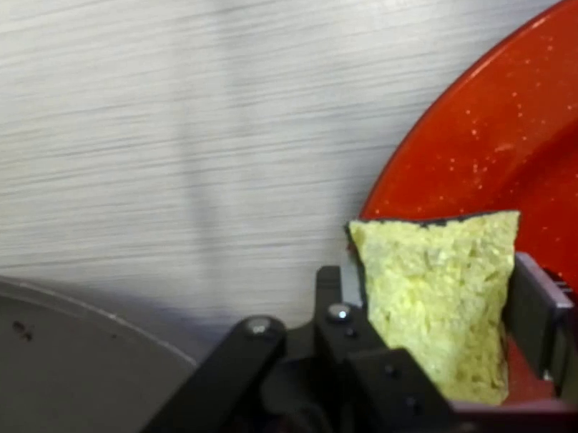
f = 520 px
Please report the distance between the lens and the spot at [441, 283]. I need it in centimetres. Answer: Seen from the camera, the spot at [441, 283] lies at a depth of 14.9 centimetres.
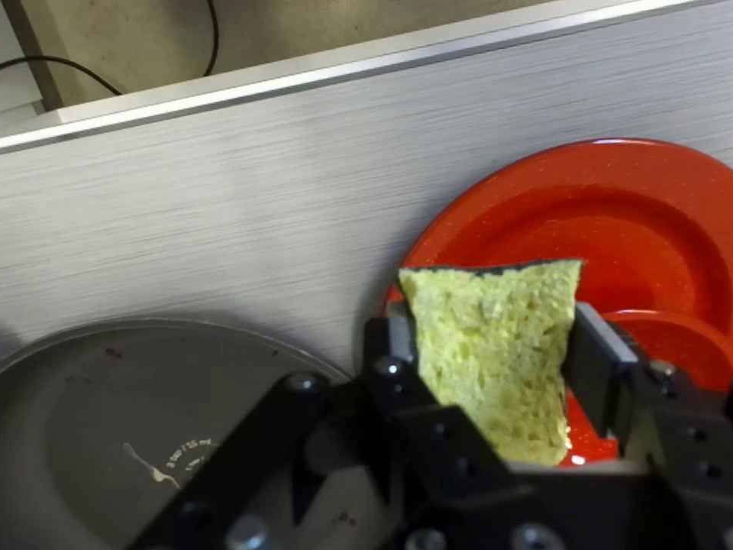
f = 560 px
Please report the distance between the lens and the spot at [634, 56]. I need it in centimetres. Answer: Seen from the camera, the spot at [634, 56] lies at a depth of 29.8 centimetres.
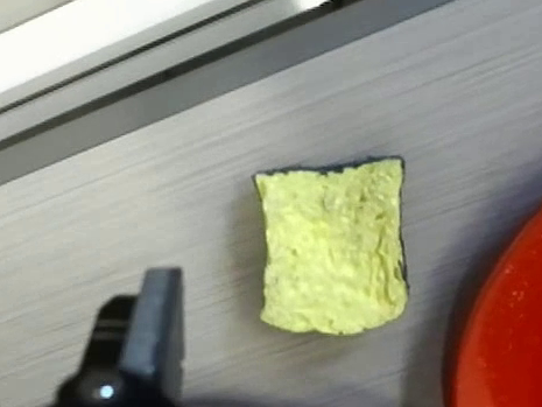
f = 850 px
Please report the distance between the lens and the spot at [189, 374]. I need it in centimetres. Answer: Seen from the camera, the spot at [189, 374] lies at a depth of 35.6 centimetres.
